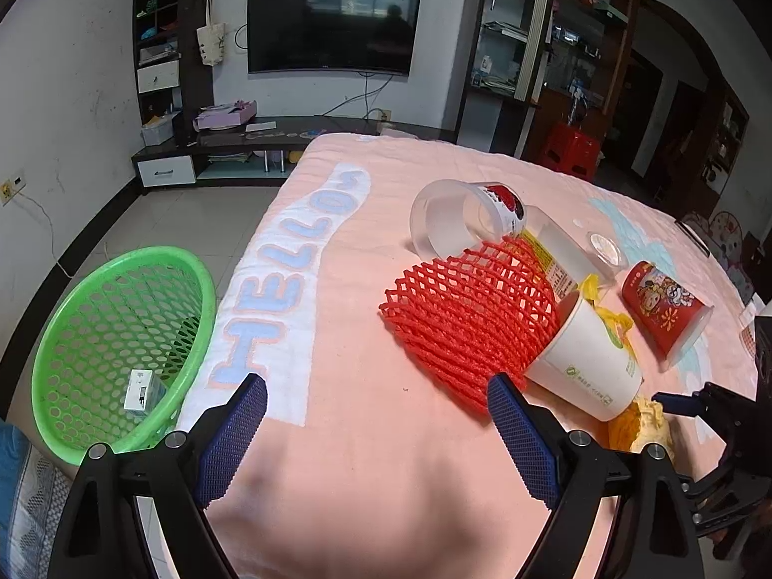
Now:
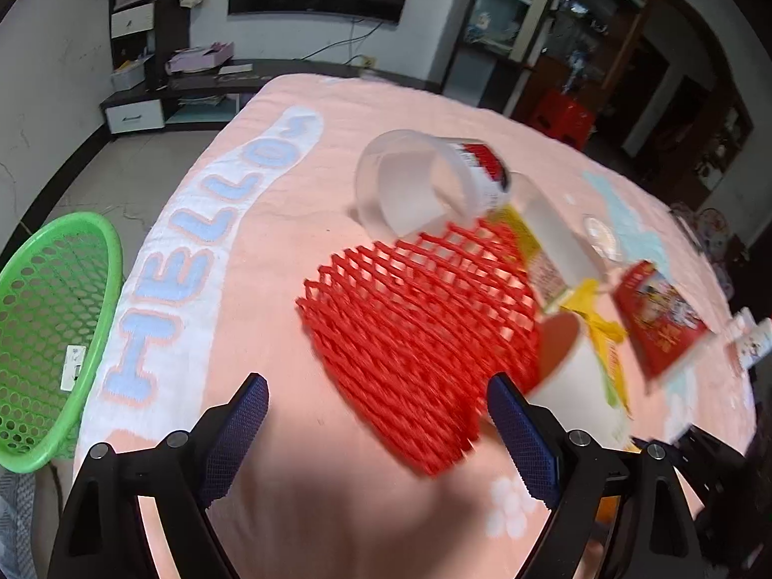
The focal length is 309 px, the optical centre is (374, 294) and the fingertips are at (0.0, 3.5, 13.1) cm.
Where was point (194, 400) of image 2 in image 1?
[302, 382]
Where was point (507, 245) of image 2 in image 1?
[528, 254]
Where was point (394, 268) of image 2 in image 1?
[450, 275]
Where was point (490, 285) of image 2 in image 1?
[518, 282]
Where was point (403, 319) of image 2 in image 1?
[462, 306]
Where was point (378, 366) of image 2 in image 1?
[449, 339]
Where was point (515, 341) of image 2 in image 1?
[540, 318]
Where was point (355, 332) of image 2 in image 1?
[429, 318]
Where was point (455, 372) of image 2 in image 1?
[502, 339]
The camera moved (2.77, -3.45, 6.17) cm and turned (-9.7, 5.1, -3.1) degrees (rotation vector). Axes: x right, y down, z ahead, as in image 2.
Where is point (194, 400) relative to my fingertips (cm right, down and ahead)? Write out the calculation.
Match in image 1: (302, 382)
Lens distortion: too large to triangulate
Estimated depth ~ 13.6 cm
Right of the camera ~ -9.5 cm
Down from the camera ~ 5.6 cm
From the fingertips = (right, down, depth) - fingertips = (-9.5, 5.6, 13.6) - (0.0, 3.5, 13.1) = (-9.5, 2.1, 0.5) cm
Between the fingers? no
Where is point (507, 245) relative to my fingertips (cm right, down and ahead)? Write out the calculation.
Match in image 1: (528, 254)
Lens distortion: significant, but it mostly cancels in the depth
With the camera's turn undone = (528, 254) rotated by (9.7, -5.1, 3.1) degrees = (503, 210)
Shift in y = 210 - 245 = -35 px
Pixels from centre = 210 - 294 = -84 px
Depth = (focal length * move down - pixels from centre * move ahead) / shift = (309 * (-3.45) - (-84) * 6.17) / (-35) = (-1066.05 - (-518.28)) / (-35) = -547.77 / (-35) = 15.7 cm
Right of the camera ~ 7.3 cm
Down from the camera ~ -2.7 cm
From the fingertips = (right, down, depth) - fingertips = (7.3, -2.7, 15.7) - (0.0, 3.5, 13.1) = (7.3, -6.2, 2.6) cm
Between the fingers? no
